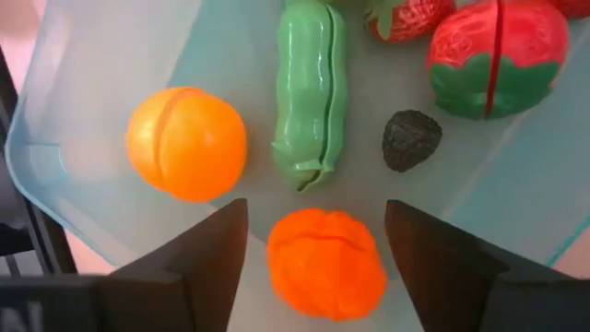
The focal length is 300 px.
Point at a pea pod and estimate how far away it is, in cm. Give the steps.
Location: (309, 92)
Endpoints: (277, 93), (347, 98)
Apparent size = √((347 - 277)² + (98 - 93)²) = 70 px
Physical size ≈ 3.2 cm
Depth = focal length × physical size / apparent size = 300 × 3.2 / 70 = 13.7 cm
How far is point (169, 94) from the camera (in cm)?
13.7
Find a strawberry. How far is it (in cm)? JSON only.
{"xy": [405, 18], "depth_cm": 11.8}
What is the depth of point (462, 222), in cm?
13.7
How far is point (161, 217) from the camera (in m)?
0.196
